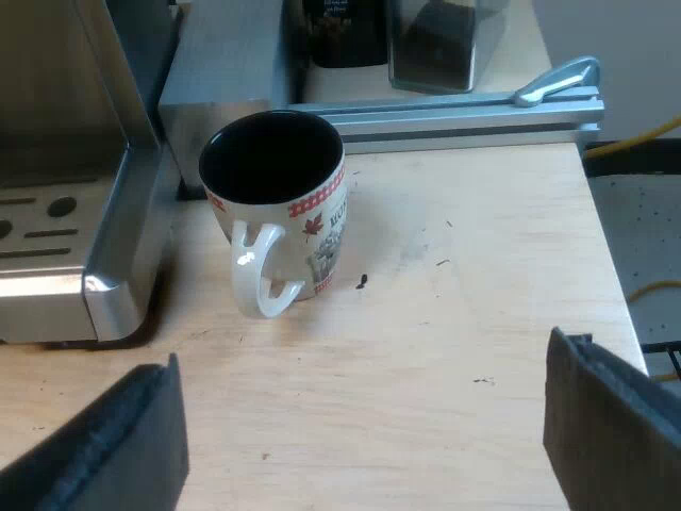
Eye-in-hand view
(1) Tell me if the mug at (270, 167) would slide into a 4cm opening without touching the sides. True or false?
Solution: false
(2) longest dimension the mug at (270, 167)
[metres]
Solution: 0.119m
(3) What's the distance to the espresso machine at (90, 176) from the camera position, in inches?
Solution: 16.9in
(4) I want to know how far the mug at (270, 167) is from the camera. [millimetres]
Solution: 411mm
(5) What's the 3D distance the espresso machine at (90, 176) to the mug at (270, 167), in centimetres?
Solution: 12.2cm
